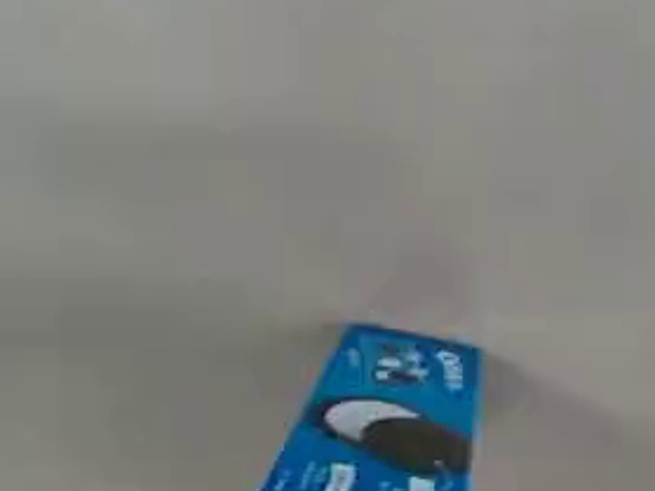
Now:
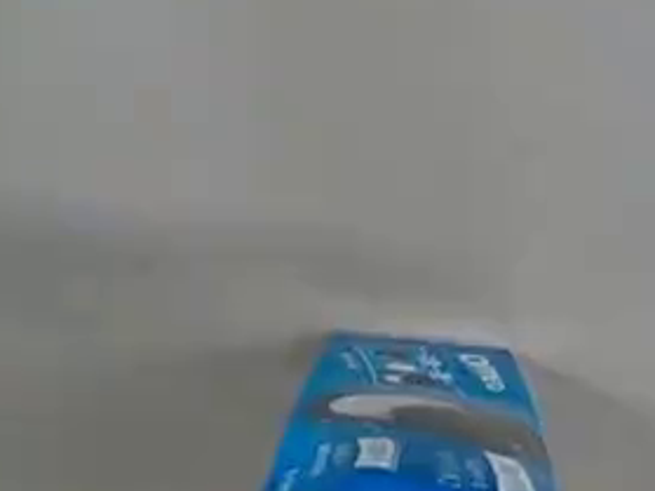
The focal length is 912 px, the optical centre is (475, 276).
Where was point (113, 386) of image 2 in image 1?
[202, 369]
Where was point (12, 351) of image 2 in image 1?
[127, 344]
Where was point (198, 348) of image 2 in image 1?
[264, 342]
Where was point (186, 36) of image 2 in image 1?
[250, 112]
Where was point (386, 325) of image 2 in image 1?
[403, 325]
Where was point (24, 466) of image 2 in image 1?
[137, 427]
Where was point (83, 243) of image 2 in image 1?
[177, 265]
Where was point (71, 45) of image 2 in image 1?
[164, 119]
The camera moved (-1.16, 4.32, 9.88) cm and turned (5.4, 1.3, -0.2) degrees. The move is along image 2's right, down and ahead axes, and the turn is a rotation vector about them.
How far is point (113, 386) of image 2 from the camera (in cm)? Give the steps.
Match in image 1: (202, 369)
Lens distortion: small
With the camera's turn undone = (202, 369) rotated by (-5.4, -1.3, 0.2) degrees = (175, 457)
Parallax in y = 457 - 386 = 71 px
Pixels from centre = 457 - 276 = 181 px
Depth = (focal length * move down - pixels from centre * move ahead) / parallax = (912 * 4.32 - 181 * 9.88) / 71 = (3939.84 - 1788.28) / 71 = 2151.56 / 71 = 30.3 cm
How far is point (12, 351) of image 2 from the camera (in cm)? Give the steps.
Match in image 1: (127, 344)
Lens distortion: small
With the camera's turn undone = (127, 344) rotated by (-5.4, -1.3, 0.2) degrees = (98, 431)
Parallax in x = 98 - 12 = 86 px
Pixels from centre = 98 - 475 = -377 px
Depth = (focal length * move right - pixels from centre * move ahead) / parallax = (912 * (-1.16) - (-377) * 9.88) / 86 = (-1057.92 - (-3724.76)) / 86 = 2666.84 / 86 = 31.0 cm
